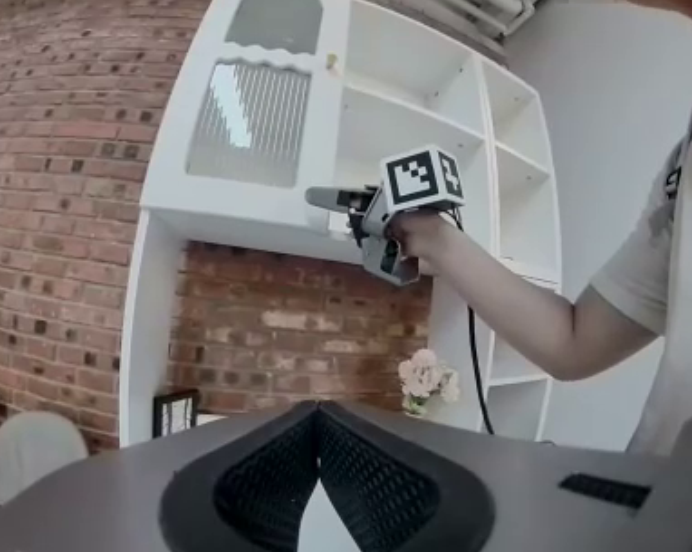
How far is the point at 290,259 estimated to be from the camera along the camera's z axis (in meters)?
0.73

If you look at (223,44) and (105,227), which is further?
(105,227)

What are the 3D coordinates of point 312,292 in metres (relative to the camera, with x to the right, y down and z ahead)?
(-0.093, 0.046, 0.751)

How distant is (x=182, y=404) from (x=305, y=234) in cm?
46.4

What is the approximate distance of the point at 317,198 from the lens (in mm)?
365

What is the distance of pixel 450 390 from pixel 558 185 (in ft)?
3.25

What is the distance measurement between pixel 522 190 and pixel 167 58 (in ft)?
4.01

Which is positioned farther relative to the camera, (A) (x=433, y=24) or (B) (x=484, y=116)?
(A) (x=433, y=24)

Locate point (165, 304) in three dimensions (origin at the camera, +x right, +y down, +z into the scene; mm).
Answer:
(-371, 63, 494)

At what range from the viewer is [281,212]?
403 millimetres

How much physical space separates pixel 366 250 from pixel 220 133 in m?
0.30

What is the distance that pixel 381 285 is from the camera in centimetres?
82.9

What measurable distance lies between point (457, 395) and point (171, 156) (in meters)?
0.73

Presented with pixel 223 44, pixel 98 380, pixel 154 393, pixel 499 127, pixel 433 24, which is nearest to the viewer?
pixel 223 44

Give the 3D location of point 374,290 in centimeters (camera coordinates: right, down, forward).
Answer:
(8.5, 4.4, 82.0)

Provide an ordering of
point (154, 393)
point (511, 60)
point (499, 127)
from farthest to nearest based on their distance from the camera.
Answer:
point (511, 60) → point (499, 127) → point (154, 393)

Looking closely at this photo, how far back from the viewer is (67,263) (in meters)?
0.52

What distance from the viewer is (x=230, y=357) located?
66.4 centimetres

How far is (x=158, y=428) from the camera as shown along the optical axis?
446mm

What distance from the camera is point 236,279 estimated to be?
2.216ft

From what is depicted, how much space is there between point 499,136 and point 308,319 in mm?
932

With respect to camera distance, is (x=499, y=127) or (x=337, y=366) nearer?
(x=337, y=366)

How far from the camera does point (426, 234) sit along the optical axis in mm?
317
